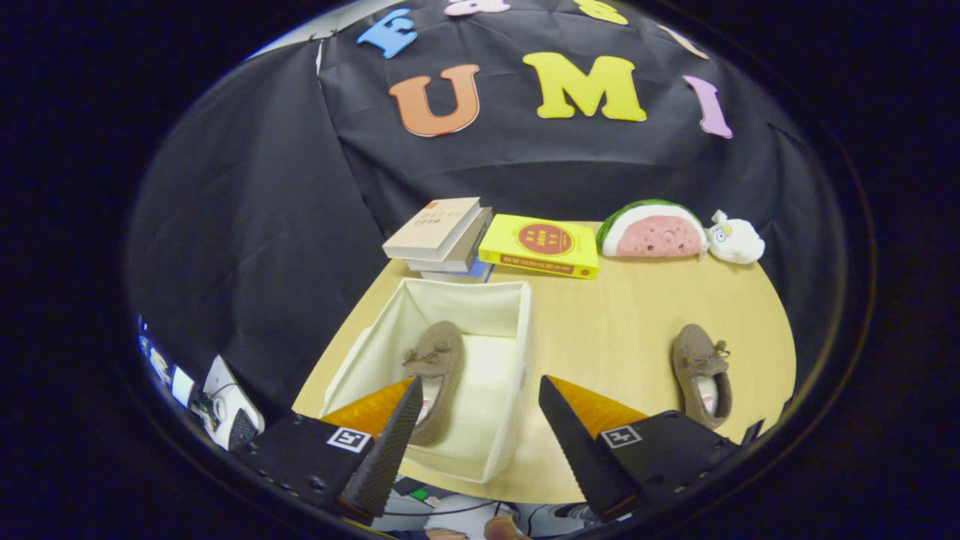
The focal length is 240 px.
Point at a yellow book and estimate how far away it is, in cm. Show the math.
Location: (541, 244)
Opposite edges: (485, 235), (597, 254)
Size in pixels = √((597 - 485)² + (254 - 235)²) = 114 px
Real size ≈ 26.5 cm
Distance from the camera = focal length × real size / size in pixels = 240 × 26.5 / 114 = 55.8 cm
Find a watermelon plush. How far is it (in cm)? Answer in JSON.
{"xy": [651, 231], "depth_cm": 45.6}
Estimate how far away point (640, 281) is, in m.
0.47
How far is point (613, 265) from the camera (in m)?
0.53
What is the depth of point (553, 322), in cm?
43.5
